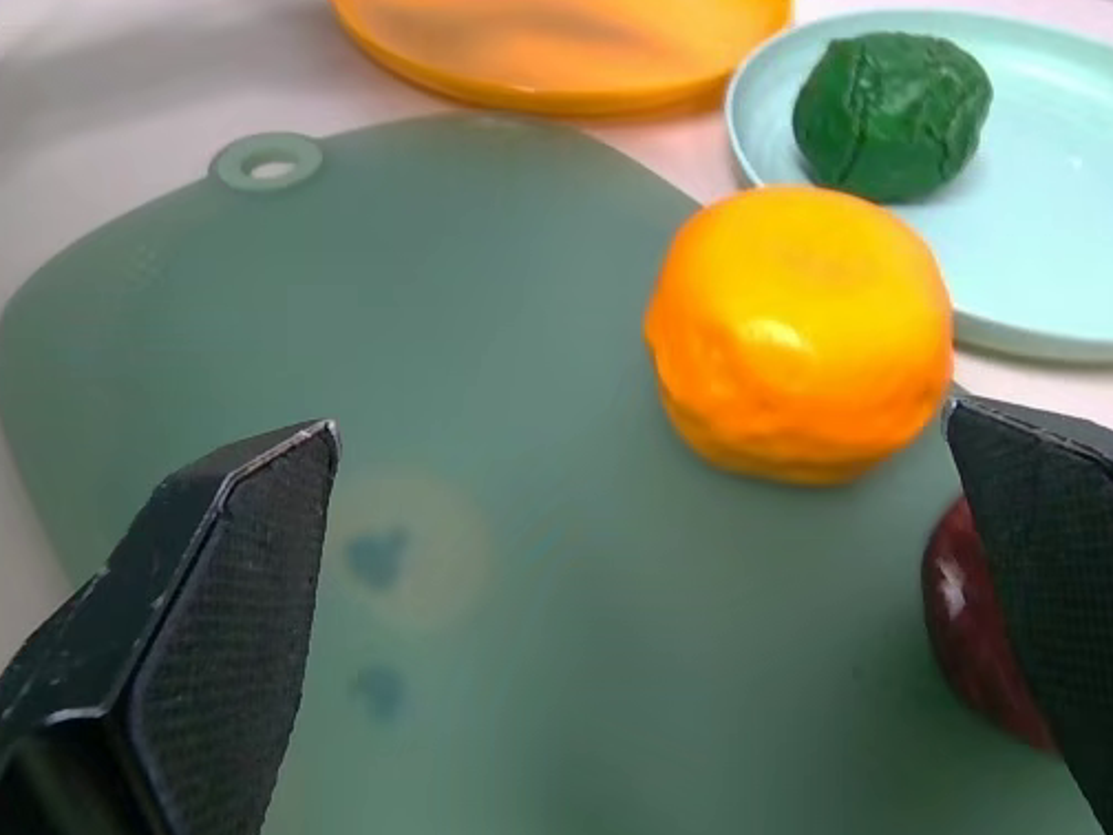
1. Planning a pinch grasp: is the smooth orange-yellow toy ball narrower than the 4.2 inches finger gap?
Yes
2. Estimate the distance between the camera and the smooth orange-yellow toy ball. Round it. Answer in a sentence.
The distance from the camera to the smooth orange-yellow toy ball comes out to 7 inches.
